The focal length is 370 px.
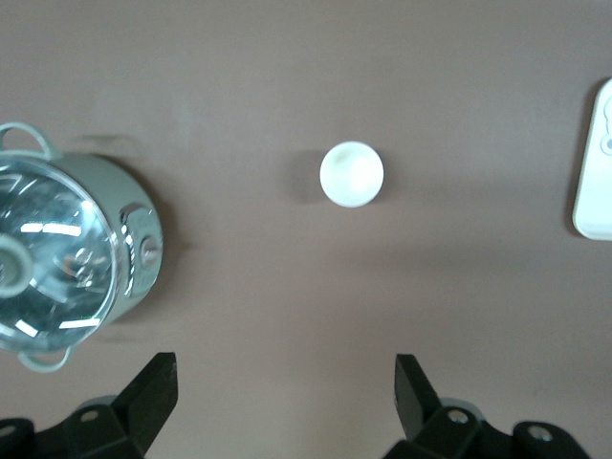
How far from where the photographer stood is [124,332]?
1.947ft

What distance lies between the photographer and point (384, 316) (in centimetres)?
56.9

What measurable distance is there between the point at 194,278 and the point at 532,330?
0.524 m

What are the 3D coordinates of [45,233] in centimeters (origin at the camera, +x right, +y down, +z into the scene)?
(-36.4, 0.0, 50.7)

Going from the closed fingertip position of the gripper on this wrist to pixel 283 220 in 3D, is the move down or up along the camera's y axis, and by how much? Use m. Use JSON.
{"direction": "up", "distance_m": 0.082}

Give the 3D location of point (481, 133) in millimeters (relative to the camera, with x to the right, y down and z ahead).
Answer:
(239, -139, 511)

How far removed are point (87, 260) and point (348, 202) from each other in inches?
14.41

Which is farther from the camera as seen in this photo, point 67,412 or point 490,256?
point 67,412

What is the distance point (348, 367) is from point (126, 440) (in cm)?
53.7

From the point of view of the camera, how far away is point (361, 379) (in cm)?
59.0

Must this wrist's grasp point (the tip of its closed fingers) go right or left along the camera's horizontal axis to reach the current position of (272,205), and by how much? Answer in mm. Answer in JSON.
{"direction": "left", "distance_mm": 44}

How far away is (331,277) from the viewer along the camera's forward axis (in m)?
0.560

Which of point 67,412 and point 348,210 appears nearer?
point 348,210

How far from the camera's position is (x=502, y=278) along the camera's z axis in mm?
549

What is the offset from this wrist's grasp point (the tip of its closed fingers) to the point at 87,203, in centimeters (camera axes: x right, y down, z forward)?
(-24.5, -9.7, 25.9)

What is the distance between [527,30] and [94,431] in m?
0.609

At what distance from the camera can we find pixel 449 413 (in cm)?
10.6

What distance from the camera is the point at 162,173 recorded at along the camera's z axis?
0.541 meters

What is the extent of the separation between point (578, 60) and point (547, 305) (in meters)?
0.345

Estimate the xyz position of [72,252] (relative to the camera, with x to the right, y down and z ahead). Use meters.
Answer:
(-0.329, 0.027, 0.511)

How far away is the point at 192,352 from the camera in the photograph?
59.5 centimetres

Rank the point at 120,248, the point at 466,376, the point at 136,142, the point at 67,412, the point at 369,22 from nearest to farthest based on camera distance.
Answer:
1. the point at 120,248
2. the point at 369,22
3. the point at 136,142
4. the point at 466,376
5. the point at 67,412

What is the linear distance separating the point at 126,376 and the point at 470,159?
636 millimetres

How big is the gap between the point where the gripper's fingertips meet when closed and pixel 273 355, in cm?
44.7

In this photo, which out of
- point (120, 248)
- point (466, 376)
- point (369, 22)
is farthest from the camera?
point (466, 376)

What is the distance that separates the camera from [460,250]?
544 millimetres

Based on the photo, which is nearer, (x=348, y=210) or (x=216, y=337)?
(x=348, y=210)
